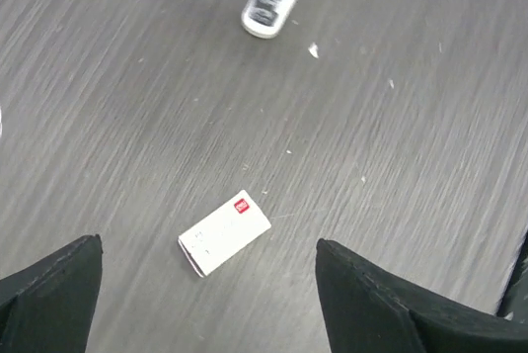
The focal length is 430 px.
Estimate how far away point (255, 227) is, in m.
0.283
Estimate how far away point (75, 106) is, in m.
0.317
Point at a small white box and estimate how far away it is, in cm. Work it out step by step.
Position in the image: (237, 222)
Endpoints: (189, 259), (257, 207)
Span in pixels = √((257 − 189)² + (259 − 207)²) = 86 px
Actual span ≈ 5.7 cm
Depth = focal length × actual span ÷ span in pixels = 430 × 5.7 ÷ 86 = 28.5 cm
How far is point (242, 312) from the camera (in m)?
0.286
